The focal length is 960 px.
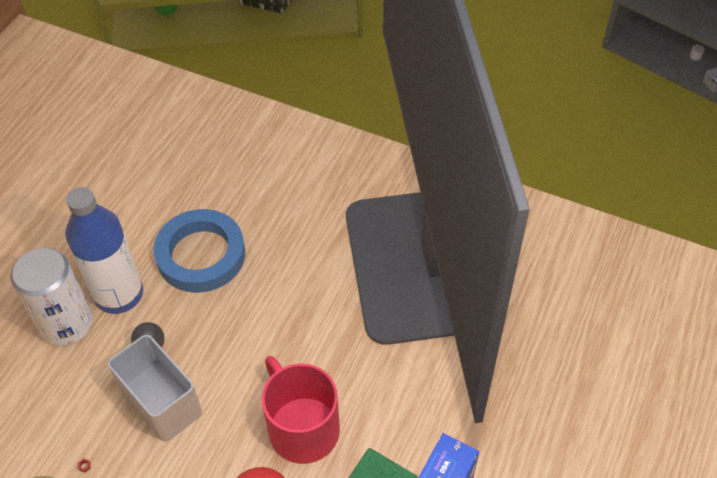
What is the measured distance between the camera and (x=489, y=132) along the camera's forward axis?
723mm

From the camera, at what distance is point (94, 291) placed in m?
1.16

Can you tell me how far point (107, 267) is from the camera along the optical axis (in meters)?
1.11

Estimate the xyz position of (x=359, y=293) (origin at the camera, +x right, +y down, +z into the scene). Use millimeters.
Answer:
(1, 68, 1193)

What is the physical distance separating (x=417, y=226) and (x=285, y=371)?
0.985 feet

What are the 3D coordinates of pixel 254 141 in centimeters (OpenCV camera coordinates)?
(-14.7, -13.8, 135.2)

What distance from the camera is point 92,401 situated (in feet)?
3.68

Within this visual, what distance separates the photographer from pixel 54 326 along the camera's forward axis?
44.24 inches

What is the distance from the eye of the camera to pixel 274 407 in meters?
1.09

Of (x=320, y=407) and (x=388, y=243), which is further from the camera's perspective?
(x=388, y=243)

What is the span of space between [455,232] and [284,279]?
1.157 feet

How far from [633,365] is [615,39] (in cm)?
158.1

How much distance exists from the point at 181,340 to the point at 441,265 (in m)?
0.35

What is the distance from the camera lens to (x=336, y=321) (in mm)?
1181

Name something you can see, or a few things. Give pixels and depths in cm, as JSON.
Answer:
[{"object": "monitor", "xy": [453, 198], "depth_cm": 90.8}, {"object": "can", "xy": [51, 296], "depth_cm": 107.7}]

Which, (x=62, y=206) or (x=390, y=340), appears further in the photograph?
(x=62, y=206)

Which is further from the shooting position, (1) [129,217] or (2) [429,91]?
(1) [129,217]

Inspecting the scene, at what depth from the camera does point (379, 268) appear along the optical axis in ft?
3.98
